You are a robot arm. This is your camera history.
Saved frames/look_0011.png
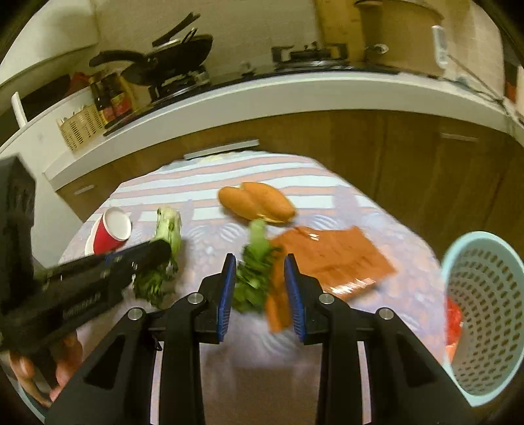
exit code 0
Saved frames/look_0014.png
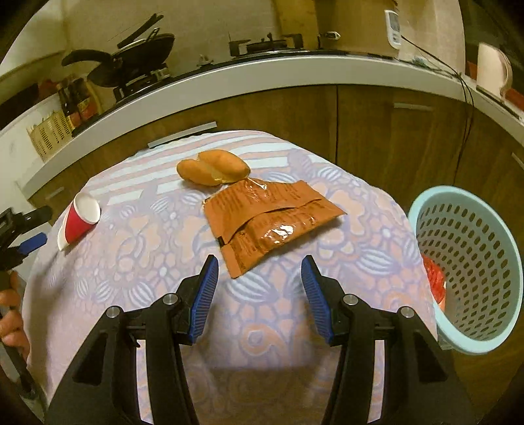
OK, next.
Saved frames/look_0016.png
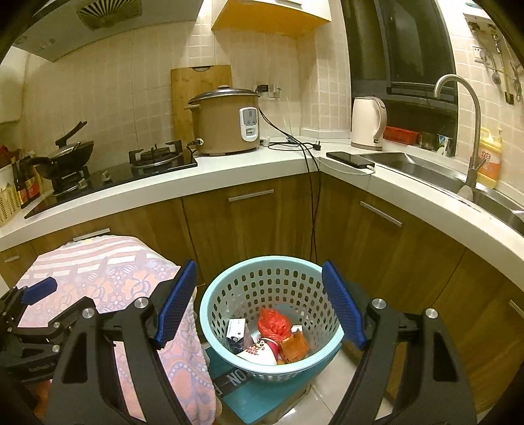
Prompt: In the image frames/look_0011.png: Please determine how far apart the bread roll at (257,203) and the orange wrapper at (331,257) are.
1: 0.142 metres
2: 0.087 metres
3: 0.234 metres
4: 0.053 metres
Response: 2

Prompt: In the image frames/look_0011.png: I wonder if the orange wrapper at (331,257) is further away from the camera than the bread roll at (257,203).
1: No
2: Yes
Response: 1

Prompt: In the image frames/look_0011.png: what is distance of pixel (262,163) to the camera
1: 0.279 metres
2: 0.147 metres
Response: 1

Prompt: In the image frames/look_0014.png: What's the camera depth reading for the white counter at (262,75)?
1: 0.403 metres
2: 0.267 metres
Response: 2

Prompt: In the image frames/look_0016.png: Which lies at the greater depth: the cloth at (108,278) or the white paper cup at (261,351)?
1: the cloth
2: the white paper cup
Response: 2

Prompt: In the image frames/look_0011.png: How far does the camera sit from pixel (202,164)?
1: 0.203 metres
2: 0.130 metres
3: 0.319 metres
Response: 3

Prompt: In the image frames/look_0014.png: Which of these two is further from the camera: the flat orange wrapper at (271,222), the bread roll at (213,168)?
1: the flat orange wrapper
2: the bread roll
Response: 2

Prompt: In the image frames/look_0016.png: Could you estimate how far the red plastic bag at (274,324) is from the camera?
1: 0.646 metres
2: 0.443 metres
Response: 2

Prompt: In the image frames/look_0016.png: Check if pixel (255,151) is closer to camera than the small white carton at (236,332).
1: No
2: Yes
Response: 1

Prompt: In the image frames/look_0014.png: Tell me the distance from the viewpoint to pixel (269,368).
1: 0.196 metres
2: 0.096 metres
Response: 2

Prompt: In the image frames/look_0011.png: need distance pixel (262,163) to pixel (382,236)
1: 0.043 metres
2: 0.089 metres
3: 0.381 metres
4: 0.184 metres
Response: 4

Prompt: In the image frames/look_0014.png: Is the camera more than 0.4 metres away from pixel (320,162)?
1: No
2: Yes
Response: 1

